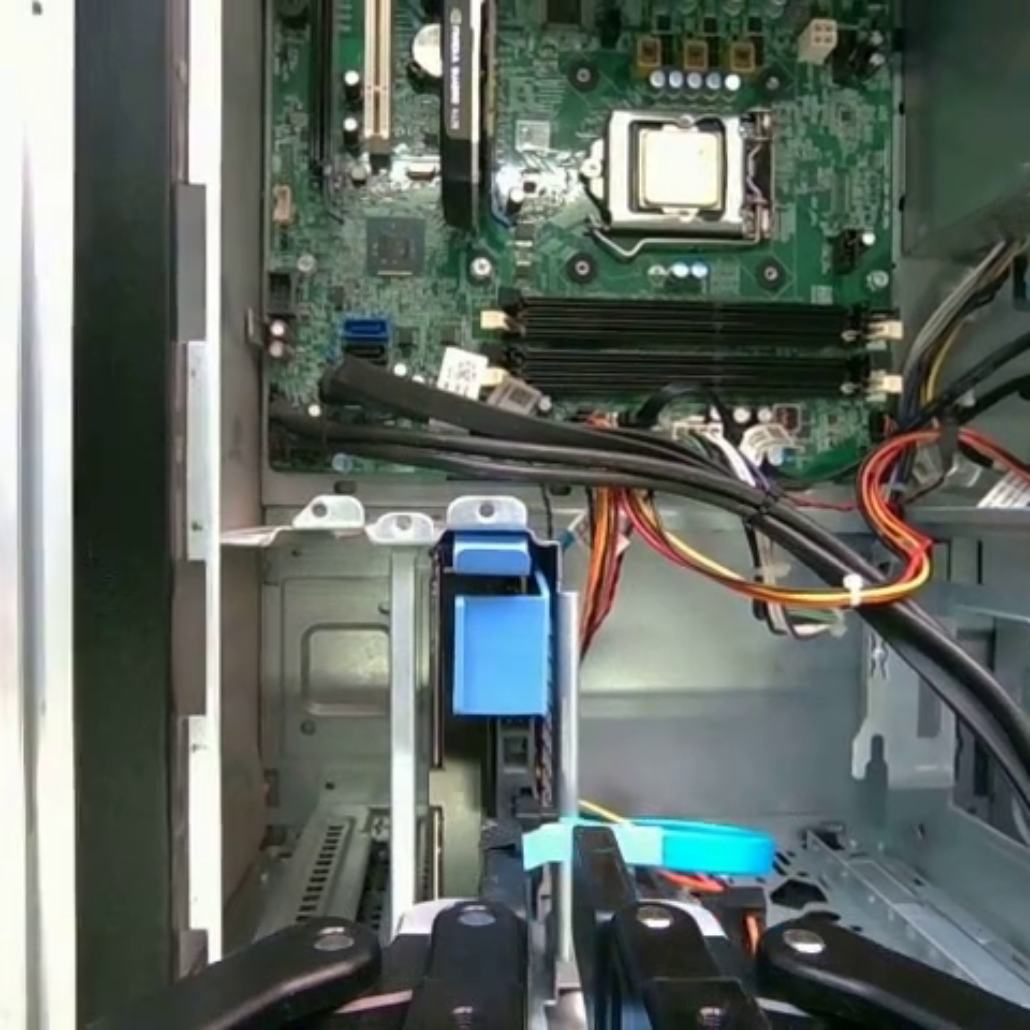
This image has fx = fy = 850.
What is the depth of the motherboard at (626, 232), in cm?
33.5
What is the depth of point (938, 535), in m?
0.308
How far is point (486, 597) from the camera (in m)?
0.187
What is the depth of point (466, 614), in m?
0.186
